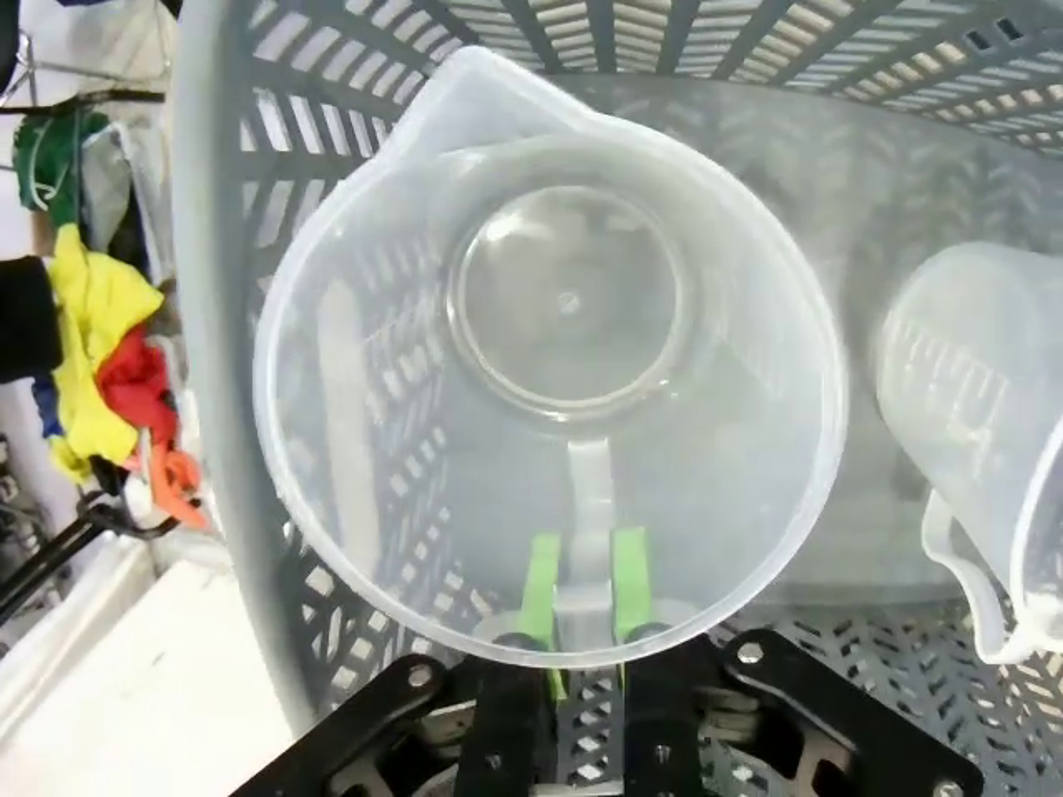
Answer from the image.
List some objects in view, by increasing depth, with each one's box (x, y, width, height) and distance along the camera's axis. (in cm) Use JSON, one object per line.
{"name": "gray plastic basket", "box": [173, 0, 890, 795], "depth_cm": 16.5}
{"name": "green cloth", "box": [13, 108, 97, 121], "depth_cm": 90.2}
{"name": "yellow cloth", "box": [50, 224, 113, 258], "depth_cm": 99.0}
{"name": "red cloth", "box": [96, 325, 82, 120], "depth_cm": 104.9}
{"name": "orange cloth", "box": [149, 443, 59, 87], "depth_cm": 113.7}

